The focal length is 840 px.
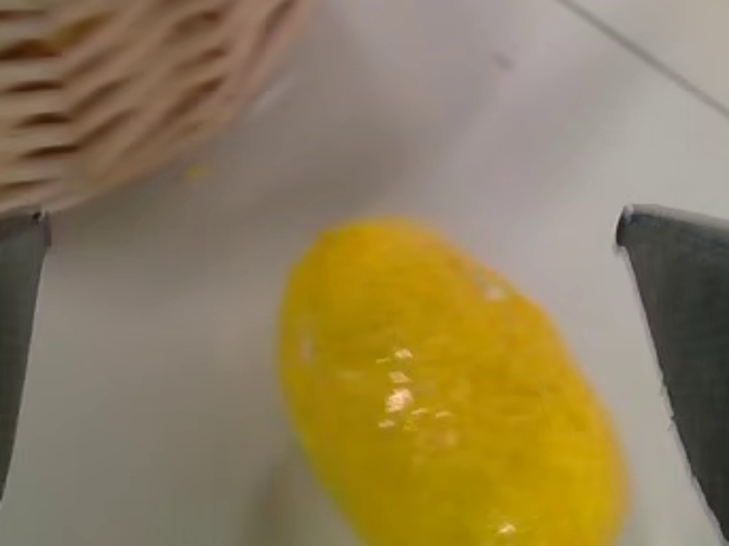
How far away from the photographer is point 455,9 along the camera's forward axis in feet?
0.766

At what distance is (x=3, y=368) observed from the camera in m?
0.081

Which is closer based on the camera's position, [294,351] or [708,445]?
[708,445]

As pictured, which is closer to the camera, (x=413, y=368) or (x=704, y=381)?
(x=704, y=381)

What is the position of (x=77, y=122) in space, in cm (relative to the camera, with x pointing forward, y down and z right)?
(13.9, -2.6, -5.0)

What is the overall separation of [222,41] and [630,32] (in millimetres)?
141

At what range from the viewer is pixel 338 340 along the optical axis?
135 millimetres

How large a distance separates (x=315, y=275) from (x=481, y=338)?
2.9 cm

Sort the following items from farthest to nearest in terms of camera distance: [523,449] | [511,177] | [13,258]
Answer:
[511,177]
[523,449]
[13,258]

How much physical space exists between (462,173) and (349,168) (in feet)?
0.091

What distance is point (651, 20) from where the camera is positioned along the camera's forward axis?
25.6cm

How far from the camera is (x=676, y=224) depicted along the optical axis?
0.096 metres

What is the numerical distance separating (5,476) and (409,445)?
0.206 ft

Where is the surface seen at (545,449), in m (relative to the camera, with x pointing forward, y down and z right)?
(0.129, 0.025, 0.026)

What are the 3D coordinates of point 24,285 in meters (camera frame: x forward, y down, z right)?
(0.087, 0.002, -0.037)

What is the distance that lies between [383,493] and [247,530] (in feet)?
0.078

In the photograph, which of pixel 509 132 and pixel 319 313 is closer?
pixel 319 313

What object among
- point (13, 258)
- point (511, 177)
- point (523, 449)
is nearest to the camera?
point (13, 258)

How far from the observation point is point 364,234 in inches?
5.79

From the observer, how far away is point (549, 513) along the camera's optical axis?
127 millimetres

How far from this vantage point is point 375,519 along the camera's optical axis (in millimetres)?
131

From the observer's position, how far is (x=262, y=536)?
0.137 metres
